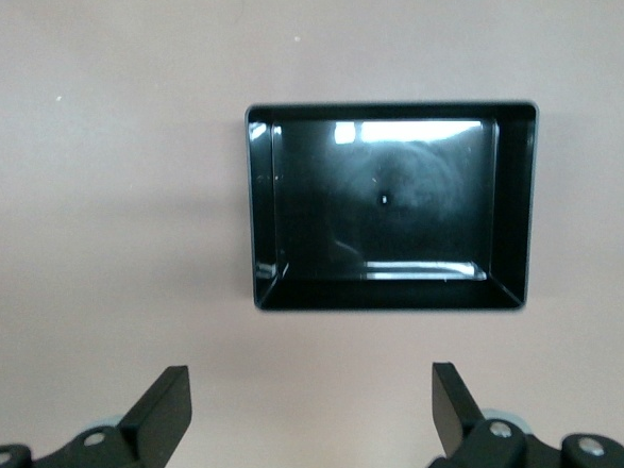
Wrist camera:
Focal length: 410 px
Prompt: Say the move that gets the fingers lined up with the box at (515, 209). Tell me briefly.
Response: You'd go 0.230 m to the right and 0.036 m up.

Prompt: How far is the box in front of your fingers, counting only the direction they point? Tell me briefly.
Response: That'd be 0.342 m.

